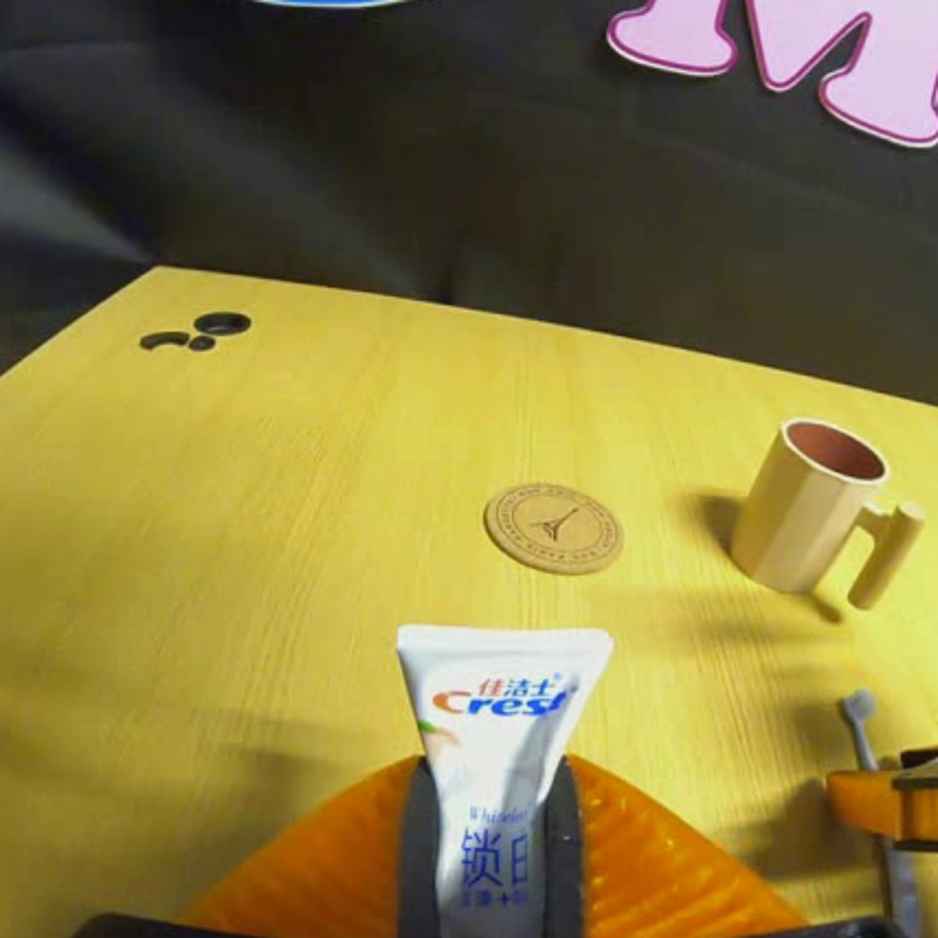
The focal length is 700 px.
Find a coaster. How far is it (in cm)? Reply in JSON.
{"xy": [556, 528], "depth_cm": 47.6}
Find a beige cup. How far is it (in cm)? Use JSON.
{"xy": [811, 501], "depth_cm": 39.4}
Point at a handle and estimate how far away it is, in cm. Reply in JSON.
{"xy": [899, 523], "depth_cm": 35.3}
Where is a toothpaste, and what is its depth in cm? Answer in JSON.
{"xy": [497, 682], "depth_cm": 12.4}
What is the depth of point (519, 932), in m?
0.09
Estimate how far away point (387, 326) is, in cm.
69.5
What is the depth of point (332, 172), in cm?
61.3
